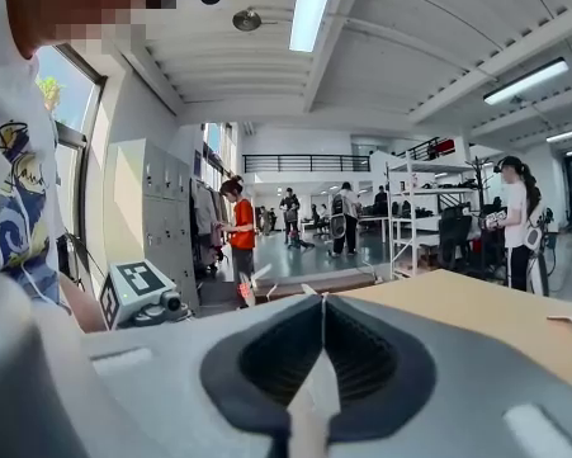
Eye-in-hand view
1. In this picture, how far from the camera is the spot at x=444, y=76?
about 1.41 meters
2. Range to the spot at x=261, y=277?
about 2.95 meters
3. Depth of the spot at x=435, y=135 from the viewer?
about 2.61 meters
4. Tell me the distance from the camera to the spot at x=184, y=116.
about 2.46 meters
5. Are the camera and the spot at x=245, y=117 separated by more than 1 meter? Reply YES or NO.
YES
